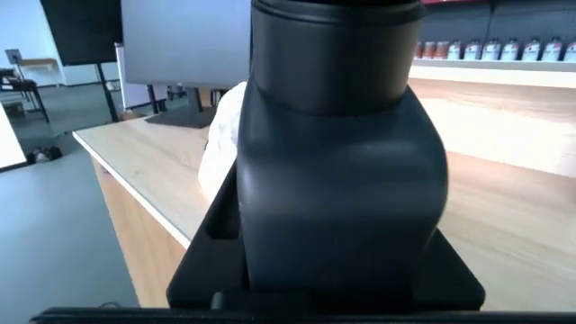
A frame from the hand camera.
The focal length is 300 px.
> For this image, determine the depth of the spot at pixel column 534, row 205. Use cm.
41.5 centimeters
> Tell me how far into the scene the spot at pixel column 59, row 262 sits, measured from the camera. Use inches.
64.8 inches
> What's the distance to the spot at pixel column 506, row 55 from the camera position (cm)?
113.0 centimeters
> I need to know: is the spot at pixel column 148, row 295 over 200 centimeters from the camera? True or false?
false
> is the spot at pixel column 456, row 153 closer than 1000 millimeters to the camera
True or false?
true
